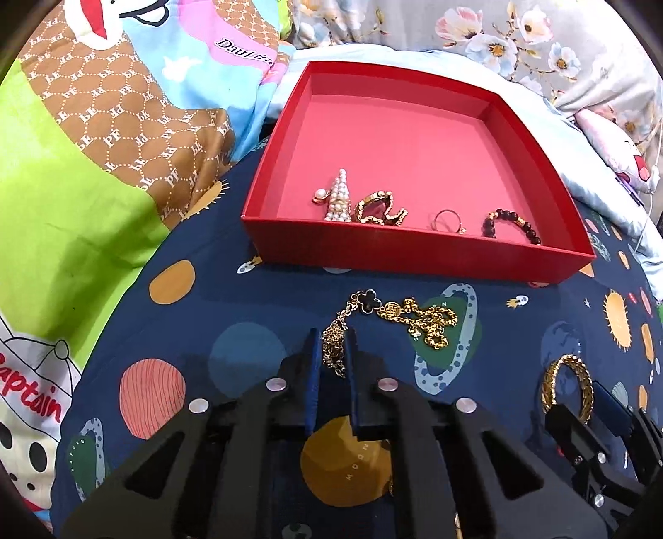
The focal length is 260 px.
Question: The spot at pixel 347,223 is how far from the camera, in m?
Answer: Roughly 0.11 m

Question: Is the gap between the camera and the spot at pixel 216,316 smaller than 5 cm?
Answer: No

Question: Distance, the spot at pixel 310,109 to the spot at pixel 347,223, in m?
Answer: Roughly 0.20 m

